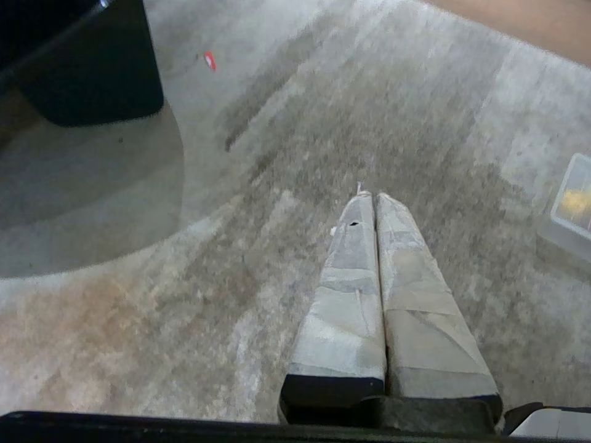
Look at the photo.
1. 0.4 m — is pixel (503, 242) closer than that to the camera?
no
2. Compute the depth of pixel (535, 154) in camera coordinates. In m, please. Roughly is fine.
About 0.83 m from the camera.
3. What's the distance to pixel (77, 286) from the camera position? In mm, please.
It's about 736 mm away.
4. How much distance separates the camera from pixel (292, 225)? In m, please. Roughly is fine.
It's about 0.77 m away.
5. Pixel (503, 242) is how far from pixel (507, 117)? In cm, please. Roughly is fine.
Roughly 33 cm in a straight line.
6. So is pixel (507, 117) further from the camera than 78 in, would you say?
no
